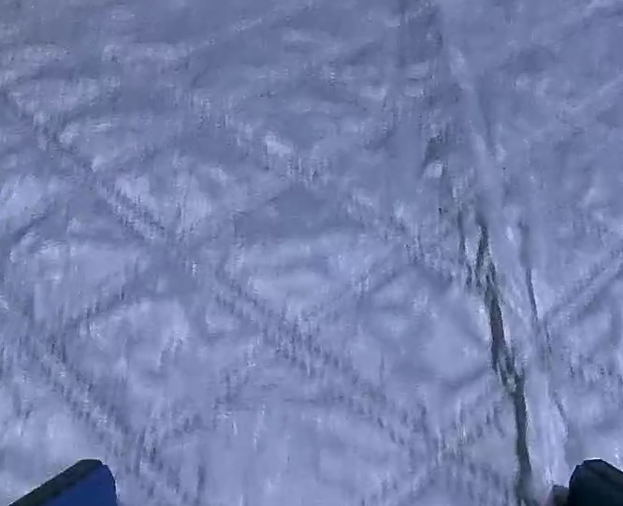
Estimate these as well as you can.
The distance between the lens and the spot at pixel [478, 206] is 0.22 metres.
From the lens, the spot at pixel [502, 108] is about 0.27 metres away.
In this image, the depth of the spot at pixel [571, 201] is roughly 0.22 metres.
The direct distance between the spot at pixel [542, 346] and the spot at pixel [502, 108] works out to 0.12 metres.
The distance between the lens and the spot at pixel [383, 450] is 0.16 metres.
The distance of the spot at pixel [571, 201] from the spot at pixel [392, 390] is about 0.10 metres.
